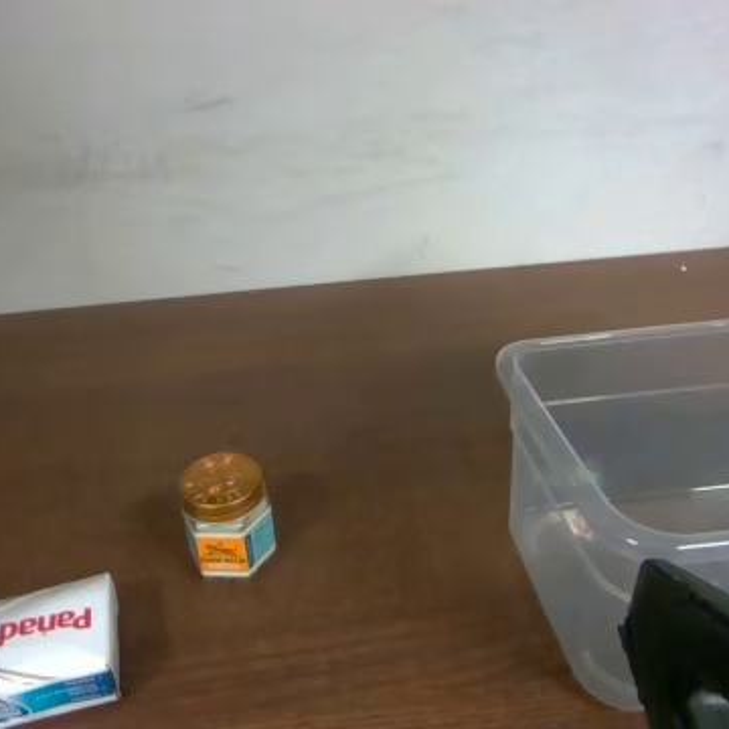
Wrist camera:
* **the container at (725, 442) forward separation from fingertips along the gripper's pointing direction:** 20.4 cm
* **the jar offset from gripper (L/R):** left 4.3 cm
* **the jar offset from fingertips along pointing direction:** 17.4 cm
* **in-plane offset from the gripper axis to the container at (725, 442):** right 20.3 cm / down 10.4 cm
